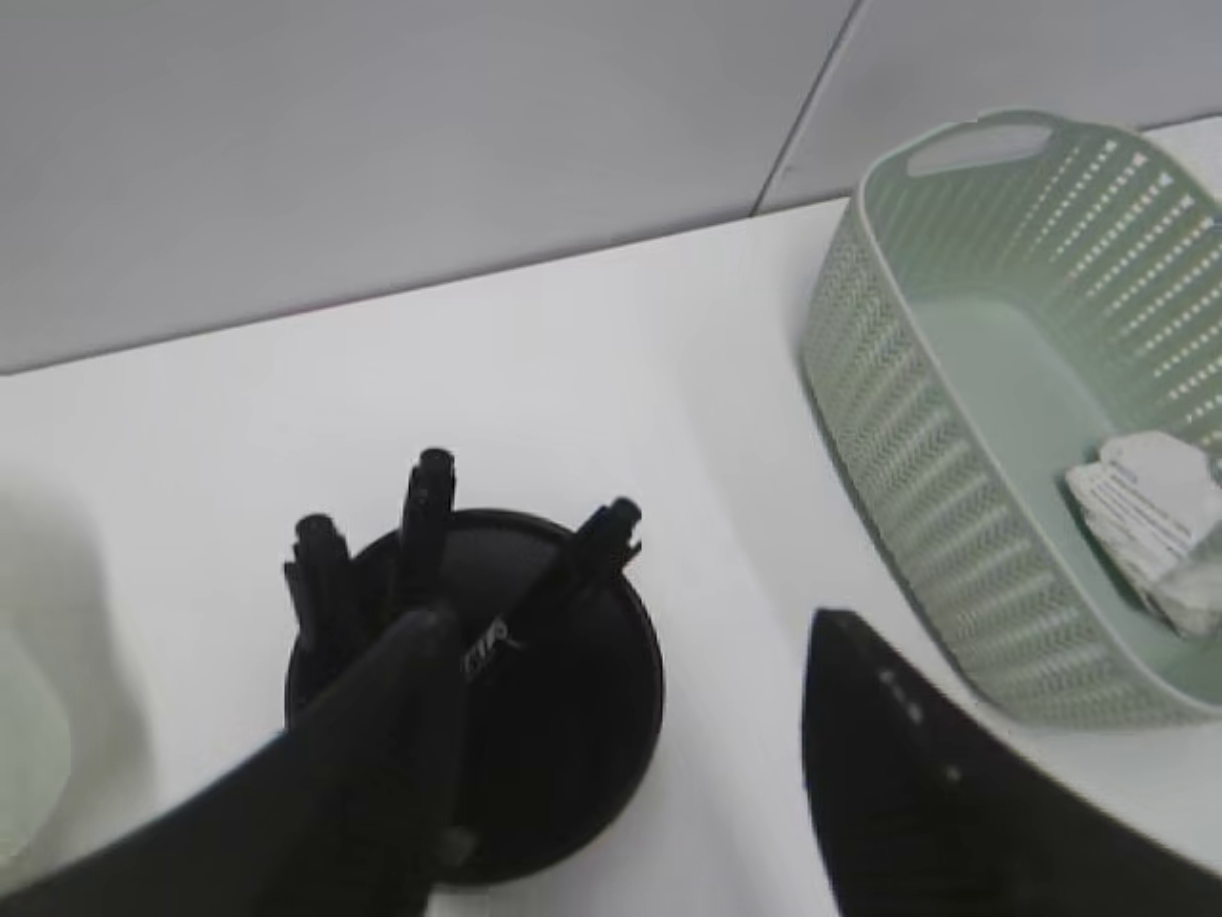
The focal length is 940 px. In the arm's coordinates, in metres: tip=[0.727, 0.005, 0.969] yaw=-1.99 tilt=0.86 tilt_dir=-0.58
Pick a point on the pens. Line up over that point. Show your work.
Pens: at (422, 499)
Where the gripper would land: (500, 823)
Gap right in the image ≈ -0.031 m
Gap up in the image ≈ 0.056 m
Image right, in the arm's axes = (cos(yaw), sin(yaw)) = (cos(-1.99), sin(-1.99)) = (-0.407, -0.913)
Image up, in the arm's axes = (-sin(yaw), cos(yaw)) = (0.913, -0.407)
Move = gap right · image right + gap up · image up = -0.031 · (-0.407, -0.913) + 0.056 · (0.913, -0.407) = (0.064, 0.006) m
Target = tip + move = (0.727, 0.005) + (0.064, 0.006) = (0.791, 0.011) m
Length of the move = √(0.064² + 0.006²) = 0.064 m
Lined up to begin with (within 0.02 m)? 0.064 ≥ 0.02, so no
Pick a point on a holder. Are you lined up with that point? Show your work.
Holder: at (564, 717)
Where the gripper would land: (500, 823)
Gap right in the image ≈ 0.008 m
Gap up in the image ≈ 0.019 m
Image right, in the arm's axes = (cos(yaw), sin(yaw)) = (cos(-1.99), sin(-1.99)) = (-0.407, -0.913)
Image up, in the arm's axes = (-sin(yaw), cos(yaw)) = (0.913, -0.407)
Move = gap right · image right + gap up · image up = 0.008 · (-0.407, -0.913) + 0.019 · (0.913, -0.407) = (0.014, -0.015) m
Target = tip + move = (0.727, 0.005) + (0.014, -0.015) = (0.741, -0.010) m
Length of the move = √(0.014² + (-0.015)²) = 0.021 m
Lined up (within 0.02 m)? 0.021 ≥ 0.02, so no
